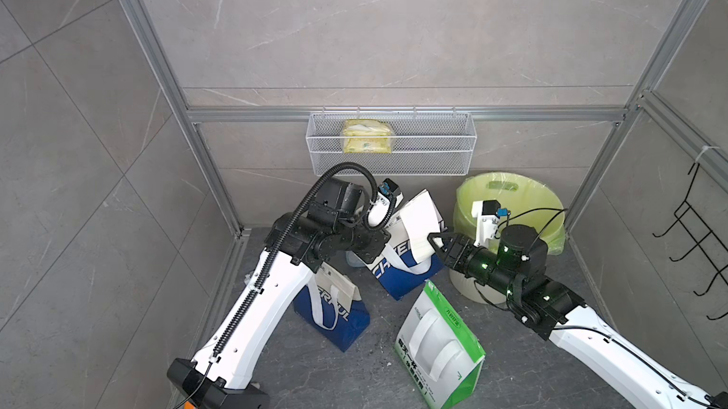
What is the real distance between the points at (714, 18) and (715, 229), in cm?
44.2
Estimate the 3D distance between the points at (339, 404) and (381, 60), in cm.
84.9
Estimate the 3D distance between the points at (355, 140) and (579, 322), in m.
0.651
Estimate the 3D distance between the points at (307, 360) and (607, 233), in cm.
96.8
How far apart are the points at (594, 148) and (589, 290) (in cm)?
43.9
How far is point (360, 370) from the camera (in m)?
0.904
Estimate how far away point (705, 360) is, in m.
0.742
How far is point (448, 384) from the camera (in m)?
0.725
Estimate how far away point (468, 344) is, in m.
0.671
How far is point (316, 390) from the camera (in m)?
0.871
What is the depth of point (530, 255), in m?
0.509
